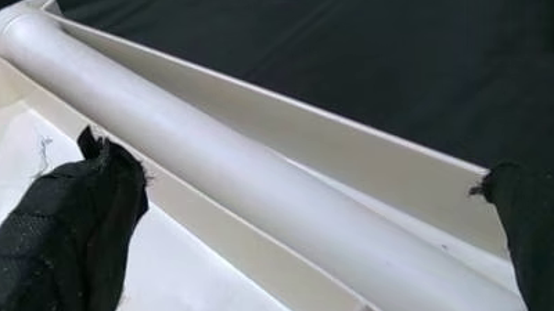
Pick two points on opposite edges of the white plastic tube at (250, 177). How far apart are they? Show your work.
Physical size ~ 2.4 cm
Endpoints: (231, 210), (268, 149)
Size in pixels = sqrt((268 - 231)**2 + (210 - 149)**2) = 71 px
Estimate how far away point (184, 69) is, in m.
0.256
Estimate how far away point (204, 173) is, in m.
0.201
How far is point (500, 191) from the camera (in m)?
0.100
